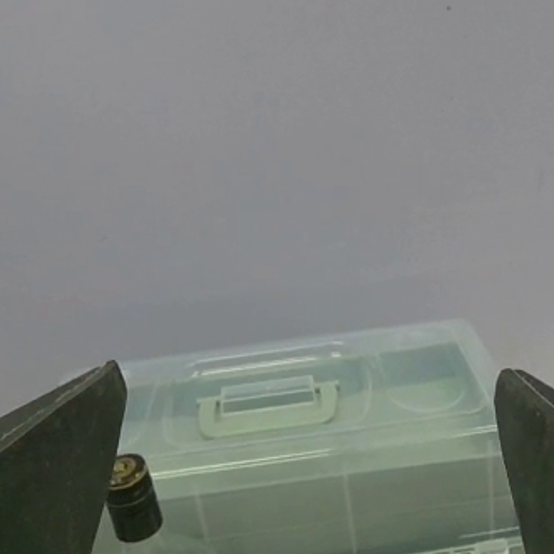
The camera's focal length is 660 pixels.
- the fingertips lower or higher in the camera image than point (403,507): higher
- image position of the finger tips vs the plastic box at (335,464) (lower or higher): higher
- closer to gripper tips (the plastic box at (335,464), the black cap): the black cap
